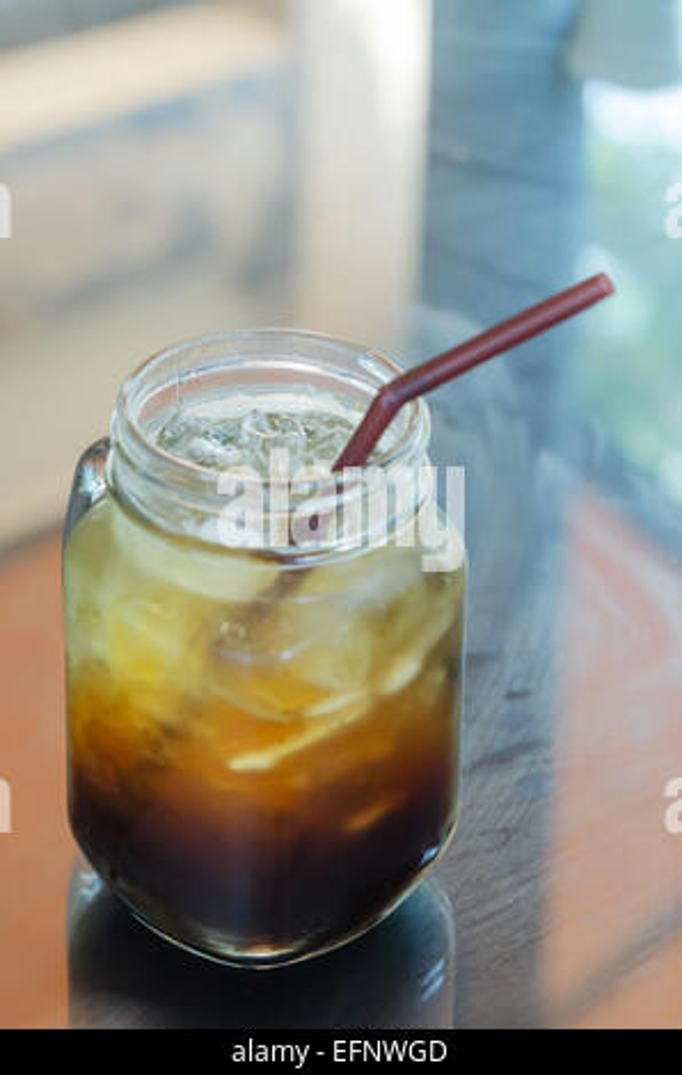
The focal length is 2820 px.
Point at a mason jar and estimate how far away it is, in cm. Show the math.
Position in the image: (262, 650)
Edges: (252, 335), (266, 961)
Apparent span = √((266 − 252)² + (961 − 335)²) = 626 px
Actual span ≈ 13.1 cm
Distance from the camera = focal length × actual span ÷ apparent span = 2820 × 13.1 ÷ 626 = 59.0 cm
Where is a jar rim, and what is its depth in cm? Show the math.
Position in the image: (232, 362)
Edges: (113, 440), (399, 367)
Apparent span = √((399 − 113)² + (440 − 367)²) = 295 px
Actual span ≈ 6.4 cm
Distance from the camera = focal length × actual span ÷ apparent span = 2820 × 6.4 ÷ 295 = 61.2 cm
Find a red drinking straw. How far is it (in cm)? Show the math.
Position in the image: (468, 362)
Edges: (332, 467), (605, 273)
Apparent span = √((605 − 332)² + (467 − 273)²) = 335 px
Actual span ≈ 6.8 cm
Distance from the camera = focal length × actual span ÷ apparent span = 2820 × 6.8 ÷ 335 = 57.2 cm
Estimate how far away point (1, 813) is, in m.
0.66
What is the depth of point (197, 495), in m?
0.57
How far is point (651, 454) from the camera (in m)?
0.80
